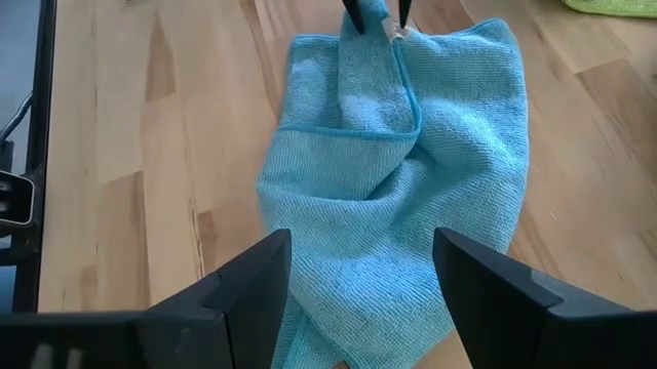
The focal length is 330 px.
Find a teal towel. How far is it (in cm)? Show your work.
Pixel: (397, 157)
Edges: (258, 184), (525, 184)
Size in the image = 525 - 258 = 267 px
Physical size ≈ 17.3 cm
Distance from the camera = focal length · physical size / size in the image = 330 · 17.3 / 267 = 21.4 cm
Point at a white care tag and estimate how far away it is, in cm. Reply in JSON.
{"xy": [395, 32], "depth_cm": 26.0}
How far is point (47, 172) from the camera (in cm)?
30.8
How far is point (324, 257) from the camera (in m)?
0.207
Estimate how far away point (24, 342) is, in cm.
3.5
